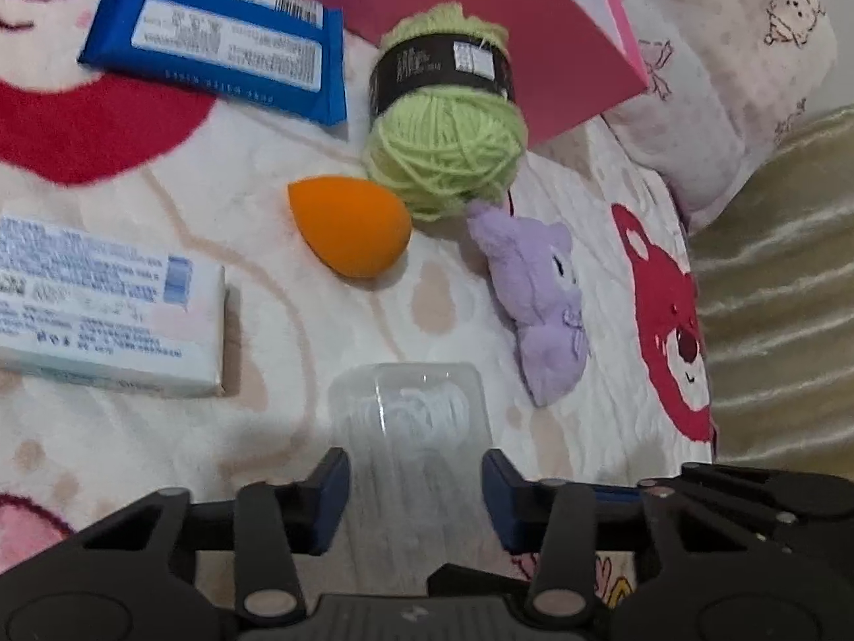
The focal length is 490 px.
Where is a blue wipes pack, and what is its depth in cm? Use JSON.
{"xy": [202, 26], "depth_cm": 16.7}
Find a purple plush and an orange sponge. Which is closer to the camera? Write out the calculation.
Purple plush: at (529, 255), depth ≈ 23.2 cm
Orange sponge: at (353, 222), depth ≈ 18.6 cm
Comparison: 18.6 < 23.2
Closer: orange sponge
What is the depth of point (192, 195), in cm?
16.8
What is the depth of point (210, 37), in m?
0.169
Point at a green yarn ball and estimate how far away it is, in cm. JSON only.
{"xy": [448, 144], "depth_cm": 19.5}
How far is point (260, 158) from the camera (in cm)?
19.3
